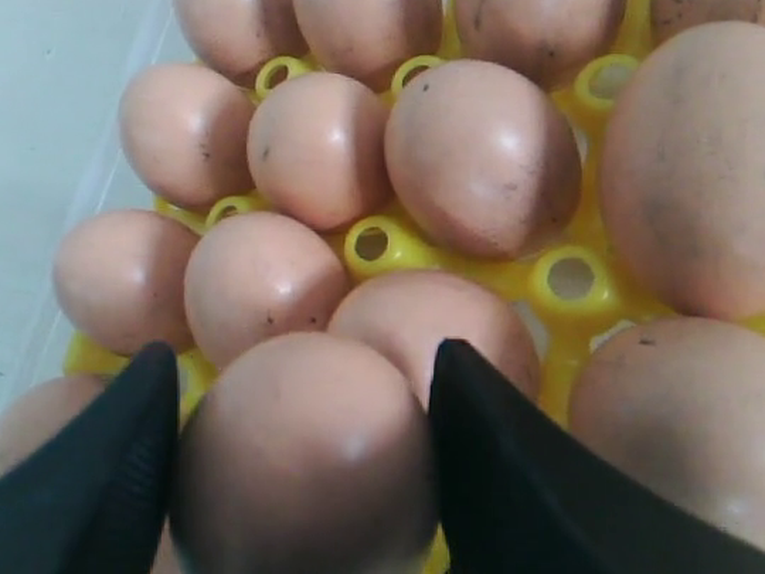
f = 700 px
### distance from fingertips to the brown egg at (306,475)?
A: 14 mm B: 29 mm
B

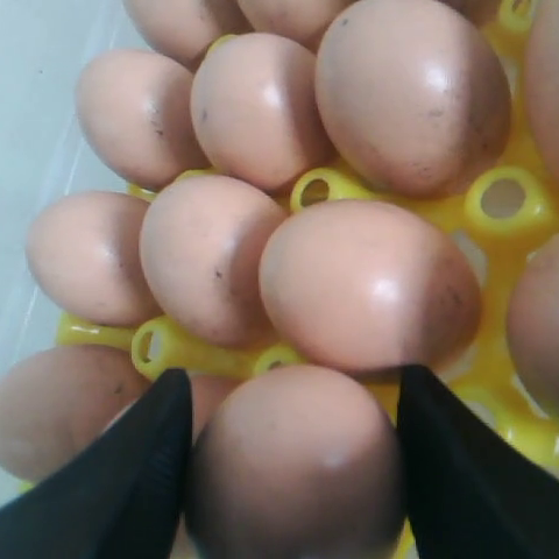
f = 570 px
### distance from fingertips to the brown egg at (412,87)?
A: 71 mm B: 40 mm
A

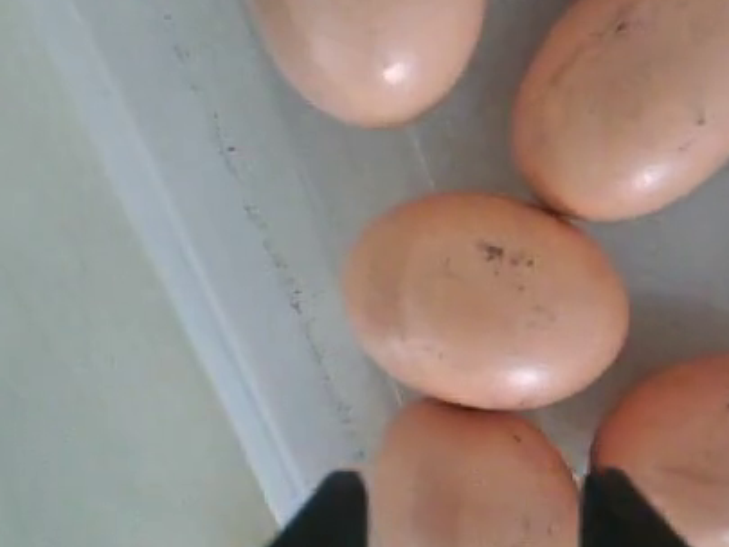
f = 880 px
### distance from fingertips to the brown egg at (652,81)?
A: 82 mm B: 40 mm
A

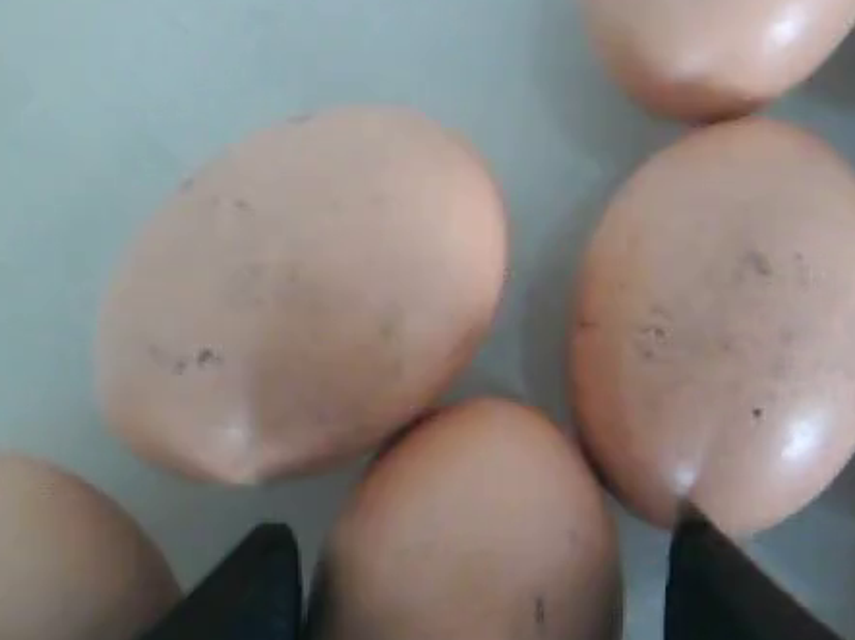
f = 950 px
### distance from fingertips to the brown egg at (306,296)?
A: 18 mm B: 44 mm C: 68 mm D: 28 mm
B

